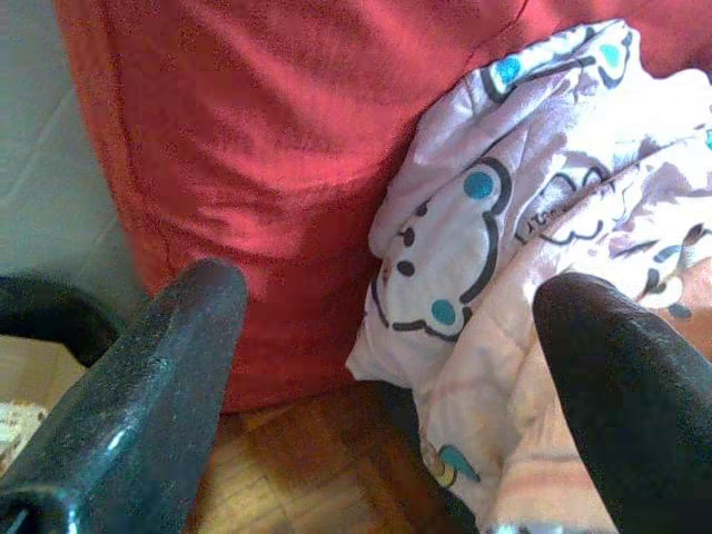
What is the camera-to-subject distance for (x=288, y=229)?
0.445 m

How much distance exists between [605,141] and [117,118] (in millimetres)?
395

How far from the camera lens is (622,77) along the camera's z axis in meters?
0.424

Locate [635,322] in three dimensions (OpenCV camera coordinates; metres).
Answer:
(0.046, 0.009, 0.075)

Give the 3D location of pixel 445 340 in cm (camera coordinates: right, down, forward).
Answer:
(8.4, 7.5, 45.4)

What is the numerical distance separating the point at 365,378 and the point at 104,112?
1.333ft

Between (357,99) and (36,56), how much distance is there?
26.6 centimetres

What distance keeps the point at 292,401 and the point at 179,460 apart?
70.7 centimetres

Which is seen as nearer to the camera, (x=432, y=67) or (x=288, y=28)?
(x=288, y=28)

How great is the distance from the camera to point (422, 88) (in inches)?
14.56

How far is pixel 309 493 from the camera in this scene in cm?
66.5

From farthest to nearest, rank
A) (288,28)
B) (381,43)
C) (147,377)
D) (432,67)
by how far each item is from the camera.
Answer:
(432,67)
(381,43)
(288,28)
(147,377)

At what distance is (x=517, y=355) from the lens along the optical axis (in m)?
0.387

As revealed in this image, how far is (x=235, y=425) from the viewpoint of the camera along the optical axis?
0.710 meters

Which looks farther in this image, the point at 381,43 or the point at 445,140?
the point at 445,140

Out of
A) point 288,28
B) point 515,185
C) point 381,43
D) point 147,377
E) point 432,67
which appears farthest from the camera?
point 515,185

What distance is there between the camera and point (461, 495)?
48.3 cm

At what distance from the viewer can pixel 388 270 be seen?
0.495 m

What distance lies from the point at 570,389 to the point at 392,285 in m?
0.397

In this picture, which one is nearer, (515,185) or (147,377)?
(147,377)

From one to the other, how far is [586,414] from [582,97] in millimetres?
402

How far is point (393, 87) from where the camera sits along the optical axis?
34.1 centimetres

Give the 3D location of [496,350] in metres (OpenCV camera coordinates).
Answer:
(0.118, 0.075, 0.396)
